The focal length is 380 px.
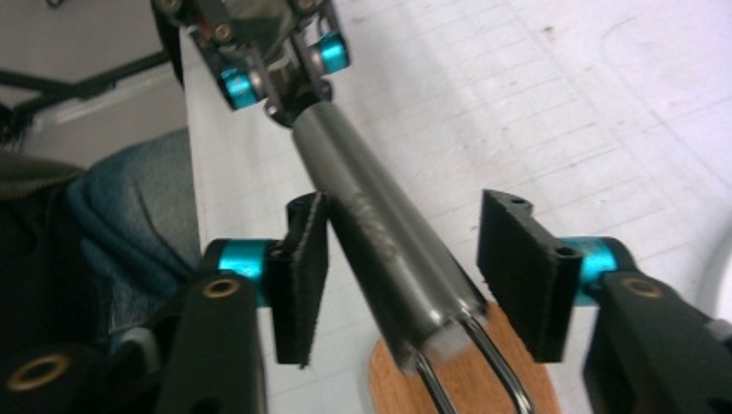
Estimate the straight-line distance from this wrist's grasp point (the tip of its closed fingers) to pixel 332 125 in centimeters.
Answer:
4.8

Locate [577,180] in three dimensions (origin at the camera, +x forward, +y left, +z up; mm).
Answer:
(201, -113, 14)

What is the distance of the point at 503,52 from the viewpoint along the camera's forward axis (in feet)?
0.82

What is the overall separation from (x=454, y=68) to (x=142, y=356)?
0.24 m

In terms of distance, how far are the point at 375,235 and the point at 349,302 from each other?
112 millimetres

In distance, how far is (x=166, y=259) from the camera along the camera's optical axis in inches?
12.48

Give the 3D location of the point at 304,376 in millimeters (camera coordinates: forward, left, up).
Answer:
(183, 30, -84)

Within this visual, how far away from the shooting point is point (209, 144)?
26.3 centimetres

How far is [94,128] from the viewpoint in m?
1.28

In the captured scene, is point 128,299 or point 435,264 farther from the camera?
point 128,299

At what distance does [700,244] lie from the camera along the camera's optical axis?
0.18 m

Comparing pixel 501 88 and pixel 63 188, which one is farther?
pixel 63 188

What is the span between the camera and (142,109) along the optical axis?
4.184 ft

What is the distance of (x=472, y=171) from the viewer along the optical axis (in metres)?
0.21

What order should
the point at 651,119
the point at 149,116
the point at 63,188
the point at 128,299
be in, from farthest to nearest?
the point at 149,116, the point at 63,188, the point at 128,299, the point at 651,119

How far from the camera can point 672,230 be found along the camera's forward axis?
0.18m

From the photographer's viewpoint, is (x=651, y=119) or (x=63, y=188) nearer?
(x=651, y=119)

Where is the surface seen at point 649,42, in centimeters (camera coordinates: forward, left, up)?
(23.1, -17.6, 10.2)

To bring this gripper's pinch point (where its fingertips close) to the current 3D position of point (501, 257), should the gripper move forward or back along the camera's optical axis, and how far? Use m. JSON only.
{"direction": "back", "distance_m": 0.020}

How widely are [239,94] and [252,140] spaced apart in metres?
0.09

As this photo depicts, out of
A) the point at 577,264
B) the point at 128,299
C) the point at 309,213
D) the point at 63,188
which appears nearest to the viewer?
the point at 577,264

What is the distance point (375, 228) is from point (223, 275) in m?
0.04

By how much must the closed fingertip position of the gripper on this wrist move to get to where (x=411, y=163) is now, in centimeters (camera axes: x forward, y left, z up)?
(11.3, -1.8, 3.2)

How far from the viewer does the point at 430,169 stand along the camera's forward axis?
0.22 meters

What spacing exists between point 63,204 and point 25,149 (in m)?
1.35

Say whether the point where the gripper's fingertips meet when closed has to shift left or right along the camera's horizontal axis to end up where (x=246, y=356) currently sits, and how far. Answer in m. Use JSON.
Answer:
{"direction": "left", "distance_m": 0.025}

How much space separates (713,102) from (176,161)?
391 mm
